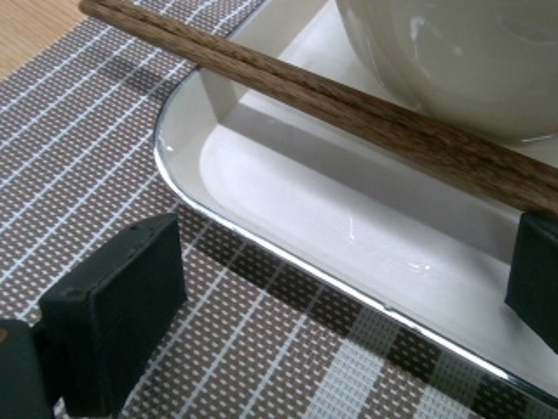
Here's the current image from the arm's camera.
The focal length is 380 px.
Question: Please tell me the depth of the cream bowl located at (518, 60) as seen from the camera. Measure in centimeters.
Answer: 6.6 cm.

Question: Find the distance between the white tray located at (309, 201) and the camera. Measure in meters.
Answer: 0.113 m.

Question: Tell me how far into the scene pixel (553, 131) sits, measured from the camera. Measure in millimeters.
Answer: 83 mm.

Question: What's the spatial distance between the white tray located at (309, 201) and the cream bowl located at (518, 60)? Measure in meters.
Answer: 0.064 m.

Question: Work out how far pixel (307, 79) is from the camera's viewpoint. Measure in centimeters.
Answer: 10.5 cm.

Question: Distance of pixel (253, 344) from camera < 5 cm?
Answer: Nope.

